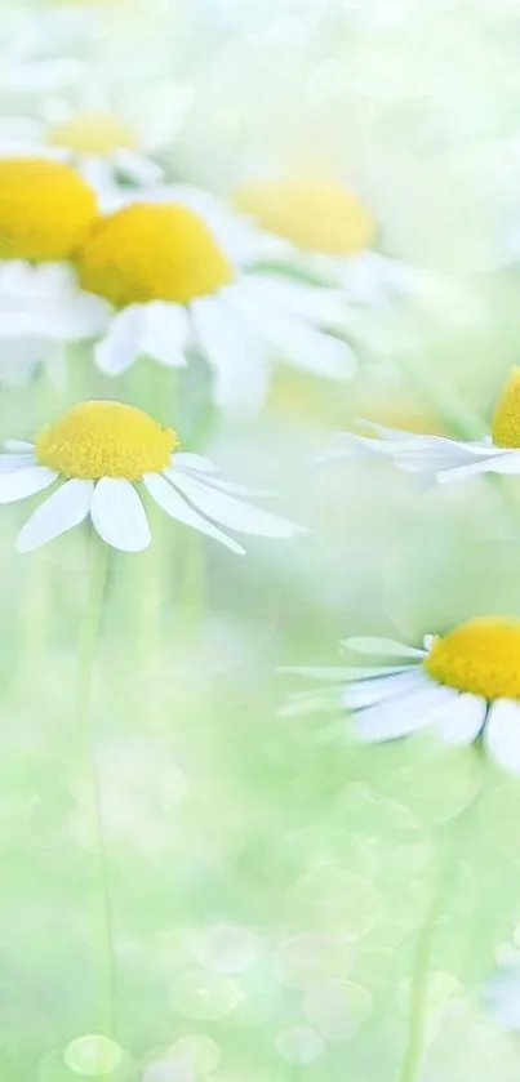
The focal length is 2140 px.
<question>is the camera less than 300mm away from the spot at pixel (138, 368)</question>
<answer>yes</answer>
<question>I want to know how far the white daisy petal @ (232, 510) is from the camera.</question>
<answer>126mm, roughly.</answer>
<question>The yellow pollen disc @ (152, 255) — depth?</question>
<answer>Estimated at 133mm.</answer>
<question>The green flower stem @ (92, 777) and the yellow pollen disc @ (152, 255): distance?</question>
<answer>Just about 35mm.</answer>
<question>Depth to the green flower stem @ (92, 777), please.</question>
<answer>I'd estimate 115mm.</answer>
<question>Is the spot at pixel (341, 606) nearer than 50mm to the camera or not?</question>
<answer>no</answer>
<question>From the camera's point of view, is the spot at pixel (43, 592) more than 200mm away?</question>
<answer>no</answer>
